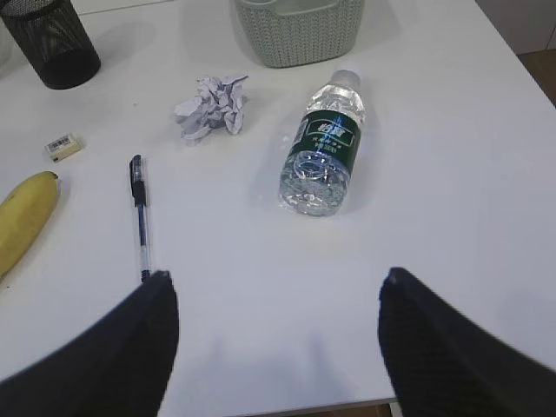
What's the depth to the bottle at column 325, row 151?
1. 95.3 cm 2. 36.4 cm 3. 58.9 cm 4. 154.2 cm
2
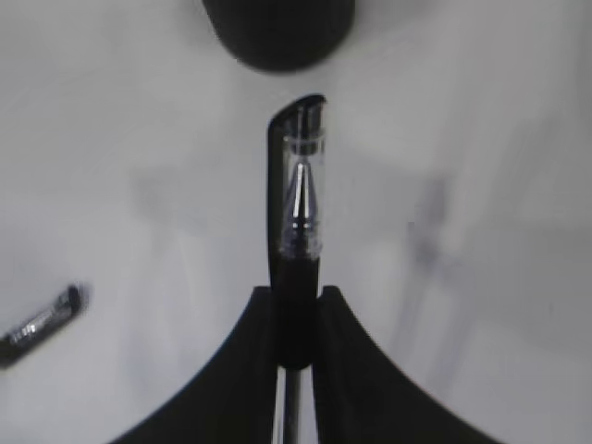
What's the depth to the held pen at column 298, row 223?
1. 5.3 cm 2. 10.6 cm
2
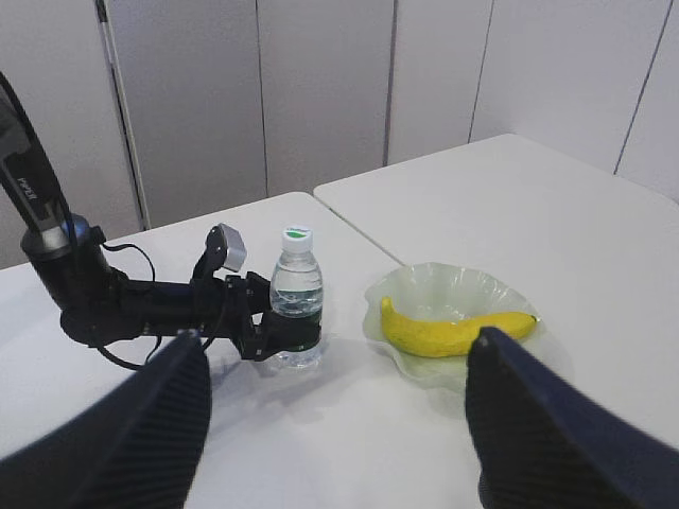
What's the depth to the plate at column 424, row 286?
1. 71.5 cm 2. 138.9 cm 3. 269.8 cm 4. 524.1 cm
1
